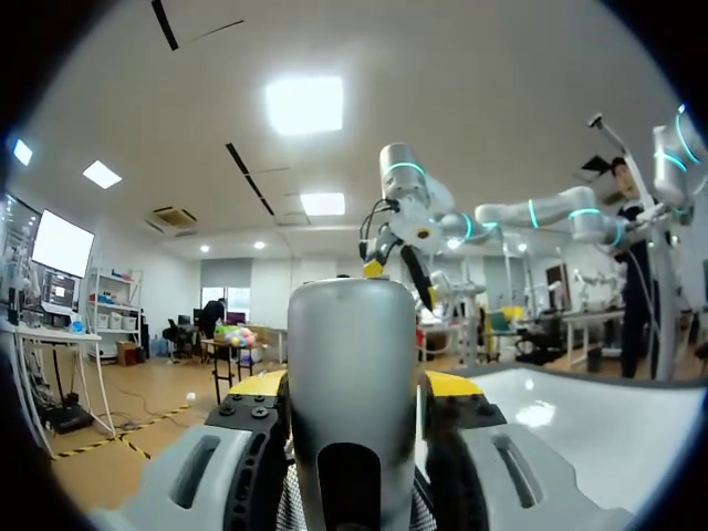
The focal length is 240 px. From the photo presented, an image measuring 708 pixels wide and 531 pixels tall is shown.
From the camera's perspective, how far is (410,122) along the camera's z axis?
1.807 m

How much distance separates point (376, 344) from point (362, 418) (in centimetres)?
2.6

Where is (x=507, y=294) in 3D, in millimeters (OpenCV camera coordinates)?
(3273, 473, 4445)

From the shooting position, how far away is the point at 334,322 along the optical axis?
0.075 m

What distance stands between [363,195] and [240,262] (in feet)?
11.019

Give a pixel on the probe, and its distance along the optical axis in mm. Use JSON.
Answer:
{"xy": [351, 331], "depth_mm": 75}

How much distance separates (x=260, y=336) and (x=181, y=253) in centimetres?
393.0

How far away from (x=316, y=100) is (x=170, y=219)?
11.019ft

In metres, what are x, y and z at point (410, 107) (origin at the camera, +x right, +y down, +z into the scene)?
(0.448, -1.438, 1.630)

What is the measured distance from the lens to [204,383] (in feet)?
8.109

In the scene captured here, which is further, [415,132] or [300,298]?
[415,132]

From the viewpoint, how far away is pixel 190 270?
15.378ft

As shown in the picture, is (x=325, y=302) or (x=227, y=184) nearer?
(x=325, y=302)

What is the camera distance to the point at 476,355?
2.015 metres

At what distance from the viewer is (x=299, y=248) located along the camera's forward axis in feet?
15.916

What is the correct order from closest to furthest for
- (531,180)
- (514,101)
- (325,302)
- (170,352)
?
1. (325,302)
2. (514,101)
3. (531,180)
4. (170,352)

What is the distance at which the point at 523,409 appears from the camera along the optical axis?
0.958 ft

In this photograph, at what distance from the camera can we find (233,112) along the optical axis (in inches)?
56.33
